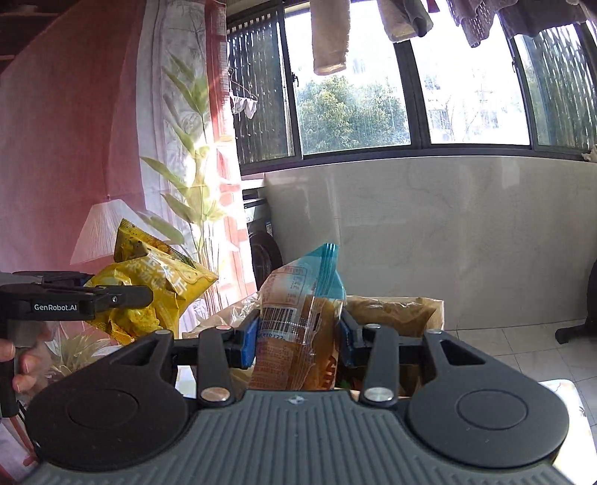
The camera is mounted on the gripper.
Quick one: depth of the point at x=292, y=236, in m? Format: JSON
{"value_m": 1.62}

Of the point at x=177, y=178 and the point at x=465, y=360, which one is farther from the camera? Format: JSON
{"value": "point at x=177, y=178"}

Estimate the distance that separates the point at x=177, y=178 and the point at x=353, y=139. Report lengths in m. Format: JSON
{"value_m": 1.13}

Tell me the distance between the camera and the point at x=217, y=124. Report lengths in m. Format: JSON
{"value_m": 0.80}

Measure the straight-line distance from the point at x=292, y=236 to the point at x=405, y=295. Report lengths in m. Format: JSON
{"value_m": 0.73}

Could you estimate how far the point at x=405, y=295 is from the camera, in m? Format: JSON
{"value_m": 1.45}

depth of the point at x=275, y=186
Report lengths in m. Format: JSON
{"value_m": 1.59}

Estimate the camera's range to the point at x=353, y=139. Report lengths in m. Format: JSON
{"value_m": 1.50}

